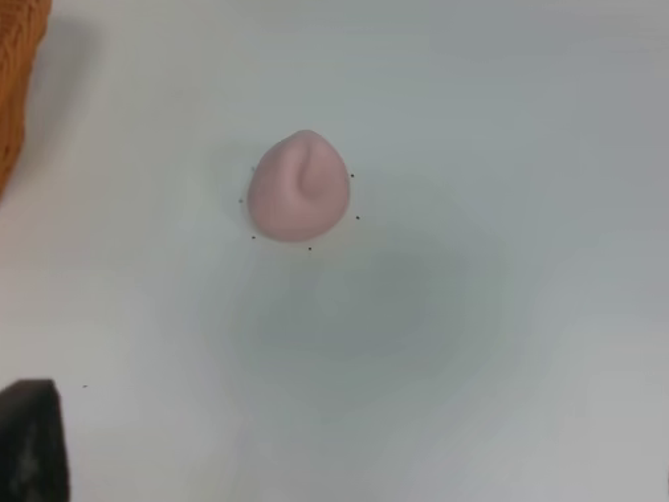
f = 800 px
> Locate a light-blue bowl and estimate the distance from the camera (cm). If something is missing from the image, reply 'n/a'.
n/a
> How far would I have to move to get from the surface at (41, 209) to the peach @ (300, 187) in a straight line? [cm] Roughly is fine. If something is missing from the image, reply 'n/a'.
Roughly 17 centimeters.
